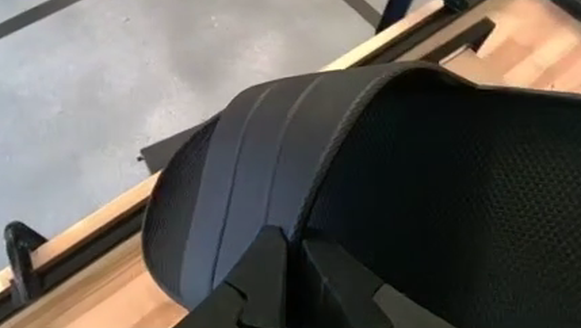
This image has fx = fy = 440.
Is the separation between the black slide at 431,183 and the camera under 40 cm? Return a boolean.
true
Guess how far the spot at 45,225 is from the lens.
129.0 cm.
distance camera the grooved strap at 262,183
The camera is 11.9 cm from the grooved strap at 262,183.
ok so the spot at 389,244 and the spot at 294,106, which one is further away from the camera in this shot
The spot at 389,244 is more distant.
